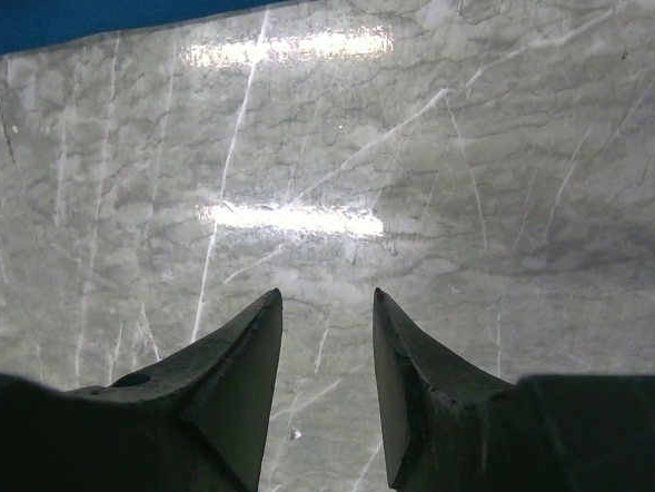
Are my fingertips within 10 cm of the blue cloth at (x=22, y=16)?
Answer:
Nope
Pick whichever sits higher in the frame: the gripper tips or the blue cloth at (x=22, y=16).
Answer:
The blue cloth at (x=22, y=16)
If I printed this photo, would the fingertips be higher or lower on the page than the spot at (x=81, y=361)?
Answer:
Higher
